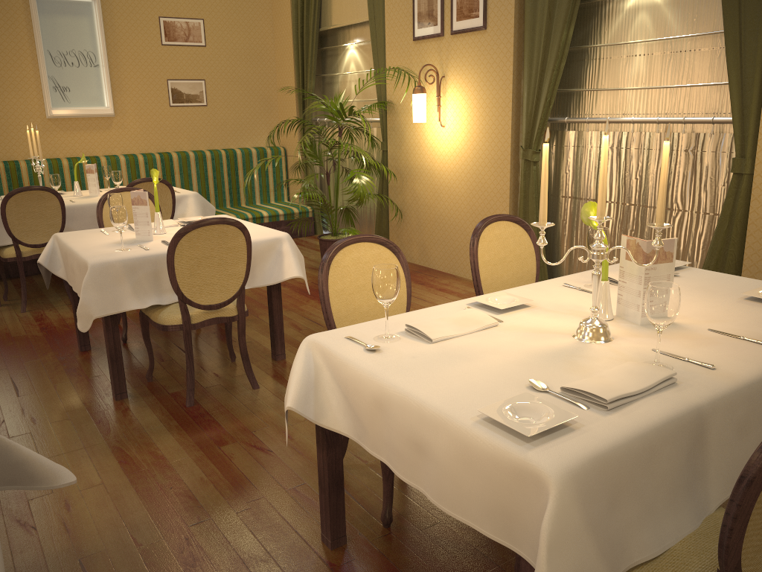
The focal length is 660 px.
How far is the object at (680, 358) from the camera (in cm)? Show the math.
Edge pixels: (652, 350), (714, 367)
Actual size: about 17.8 cm
Size in pixels = sqrt((714 - 652)^2 + (367 - 350)^2) = 64 px
Distance = focal length * actual size / size in pixels = 660 * 17.8 / 64 = 183.6 cm
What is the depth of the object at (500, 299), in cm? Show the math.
Edge pixels: (475, 300), (532, 300)
Actual size: about 20.0 cm
Size in pixels = 532 - 475 = 57 px
Distance = focal length * actual size / size in pixels = 660 * 20.0 / 57 = 231.6 cm
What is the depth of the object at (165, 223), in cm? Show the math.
Edge pixels: (131, 227), (176, 222)
Actual size: about 28.6 cm
Size in pixels = sqrt((176 - 131)^2 + (227 - 222)^2) = 45 px
Distance = focal length * actual size / size in pixels = 660 * 28.6 / 45 = 419.5 cm
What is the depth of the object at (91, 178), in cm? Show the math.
Edge pixels: (90, 163), (94, 196)
Actual size: about 29.5 cm
Size in pixels = sqrt((94 - 90)^2 + (196 - 163)^2) = 33 px
Distance = focal length * actual size / size in pixels = 660 * 29.5 / 33 = 590.0 cm
